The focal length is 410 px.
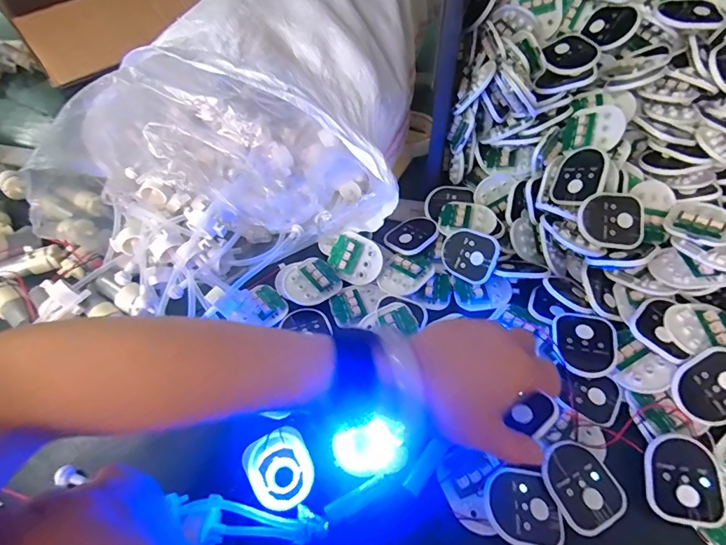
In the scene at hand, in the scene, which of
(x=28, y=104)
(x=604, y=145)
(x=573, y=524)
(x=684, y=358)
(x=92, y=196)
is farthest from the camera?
(x=28, y=104)

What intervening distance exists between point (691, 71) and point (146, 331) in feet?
1.756

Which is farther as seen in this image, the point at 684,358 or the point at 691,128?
the point at 691,128

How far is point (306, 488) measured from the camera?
318 mm

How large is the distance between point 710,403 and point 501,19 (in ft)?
1.319

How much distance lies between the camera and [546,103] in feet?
1.390

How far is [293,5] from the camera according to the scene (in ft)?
1.460

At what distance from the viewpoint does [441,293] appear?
42.1cm

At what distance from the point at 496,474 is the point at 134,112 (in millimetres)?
492

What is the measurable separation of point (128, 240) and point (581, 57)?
0.490 meters

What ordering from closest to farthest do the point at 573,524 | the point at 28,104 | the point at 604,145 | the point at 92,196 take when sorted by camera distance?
the point at 573,524 < the point at 604,145 < the point at 92,196 < the point at 28,104

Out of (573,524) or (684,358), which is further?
(684,358)

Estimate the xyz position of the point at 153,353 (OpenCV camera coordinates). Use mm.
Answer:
(-118, 45, 228)

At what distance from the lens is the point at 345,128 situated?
1.283 ft

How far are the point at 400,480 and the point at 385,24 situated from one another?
479 millimetres

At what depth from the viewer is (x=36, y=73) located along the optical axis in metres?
0.772

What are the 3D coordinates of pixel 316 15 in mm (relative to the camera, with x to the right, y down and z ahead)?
(-51, -281, 444)

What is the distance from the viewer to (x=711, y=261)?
366 millimetres

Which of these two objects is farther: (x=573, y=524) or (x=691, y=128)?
(x=691, y=128)

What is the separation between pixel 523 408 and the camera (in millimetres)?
305

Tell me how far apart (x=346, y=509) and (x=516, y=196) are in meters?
0.336

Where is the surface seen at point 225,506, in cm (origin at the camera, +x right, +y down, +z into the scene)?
(-10.0, 16.9, 30.1)

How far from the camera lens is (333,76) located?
42.8 cm
